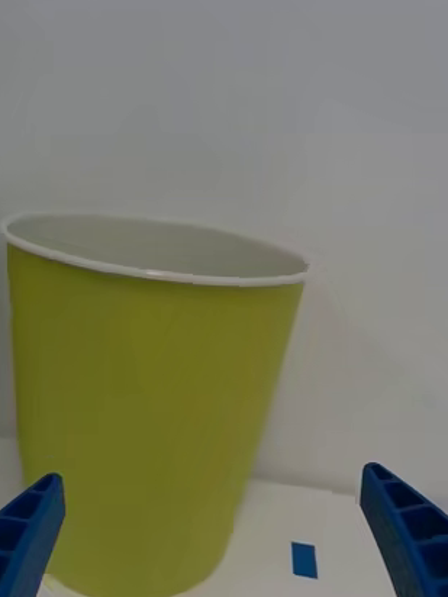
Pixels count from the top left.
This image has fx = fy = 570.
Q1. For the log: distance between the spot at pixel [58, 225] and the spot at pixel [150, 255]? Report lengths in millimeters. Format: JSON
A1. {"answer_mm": 74}

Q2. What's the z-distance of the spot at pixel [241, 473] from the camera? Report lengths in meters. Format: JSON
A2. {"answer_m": 0.384}

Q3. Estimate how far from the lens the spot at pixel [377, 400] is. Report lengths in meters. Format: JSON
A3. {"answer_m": 0.512}

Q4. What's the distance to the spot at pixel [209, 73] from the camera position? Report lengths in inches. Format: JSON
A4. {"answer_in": 17.2}

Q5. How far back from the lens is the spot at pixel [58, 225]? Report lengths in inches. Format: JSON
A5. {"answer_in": 16.1}

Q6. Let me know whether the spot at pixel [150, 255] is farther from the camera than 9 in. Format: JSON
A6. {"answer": true}

